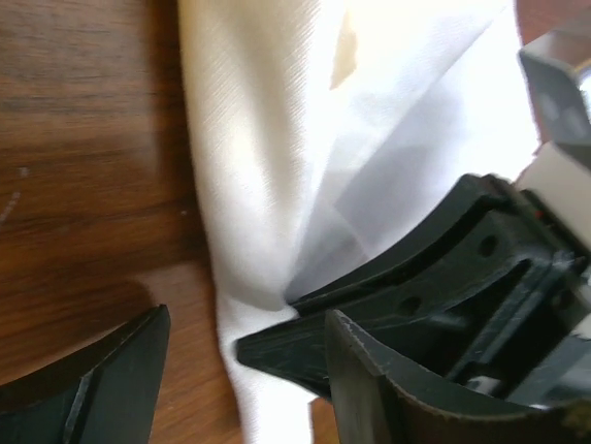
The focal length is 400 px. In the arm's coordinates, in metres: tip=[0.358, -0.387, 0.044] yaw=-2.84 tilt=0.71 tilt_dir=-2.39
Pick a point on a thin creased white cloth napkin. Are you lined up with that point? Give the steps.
Thin creased white cloth napkin: pixel (399, 95)
Where the gripper would land if lowered straight down: (210, 285)
Error right in the image ≈ 0.096 m
Error up in the image ≈ 0.066 m
Image right, in the arm's axes = (cos(yaw), sin(yaw)) = (cos(-2.84), sin(-2.84)) = (-0.955, -0.297)
Image up, in the arm's axes = (-sin(yaw), cos(yaw)) = (0.297, -0.955)
Move = error right × image right + error up × image up = 0.096 × (-0.955, -0.297) + 0.066 × (0.297, -0.955) = (-0.072, -0.092) m
New position = tip + move = (0.358, -0.387) + (-0.072, -0.092) = (0.286, -0.479) m
Length of the move = √((-0.072)² + (-0.092)²) = 0.117 m
Lined up (within 0.02 m)? 0.117 ≥ 0.02, so no
